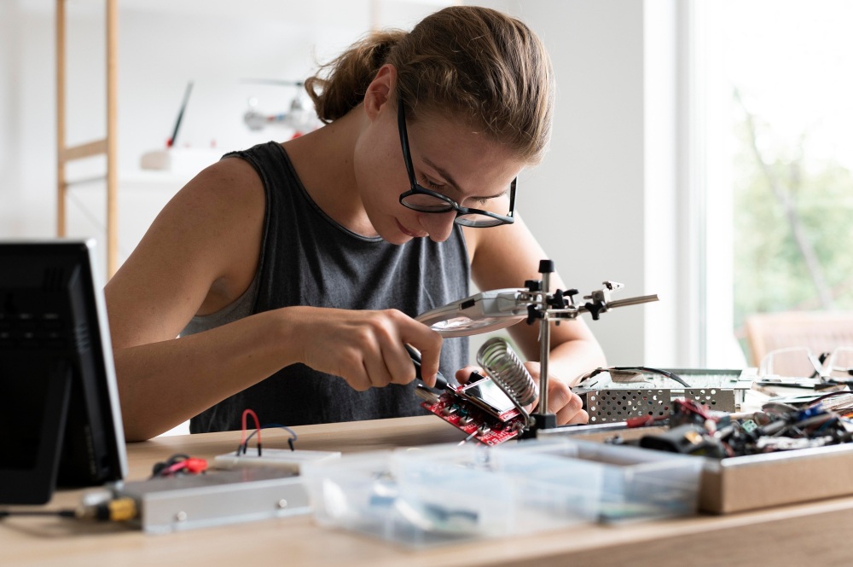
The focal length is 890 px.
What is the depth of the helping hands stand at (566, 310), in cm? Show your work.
Opposite edges: (646, 295), (532, 434)
Actual size ≈ 19.6 cm
Apparent size = √((646 - 532)² + (434 - 295)²) = 180 px
Distance = focal length · actual size / apparent size = 890 · 19.6 / 180 = 96.9 cm
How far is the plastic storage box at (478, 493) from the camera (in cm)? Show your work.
Opposite edges: (311, 508), (702, 465)
Actual size ≈ 29.4 cm
Apparent size = √((702 - 311)² + (508 - 465)²) = 393 px
Distance = focal length · actual size / apparent size = 890 · 29.4 / 393 = 66.6 cm
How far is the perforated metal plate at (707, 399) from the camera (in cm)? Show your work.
Opposite edges: (684, 397), (735, 400)
Actual size ≈ 6.5 cm
Apparent size = √((735 - 684)² + (400 - 397)²) = 51 px
Distance = focal length · actual size / apparent size = 890 · 6.5 / 51 = 113.4 cm
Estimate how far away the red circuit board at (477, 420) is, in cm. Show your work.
Opposite edges: (420, 403), (521, 432)
Actual size ≈ 12.3 cm
Apparent size = √((521 - 420)² + (432 - 403)²) = 105 px
Distance = focal length · actual size / apparent size = 890 · 12.3 / 105 = 104.3 cm
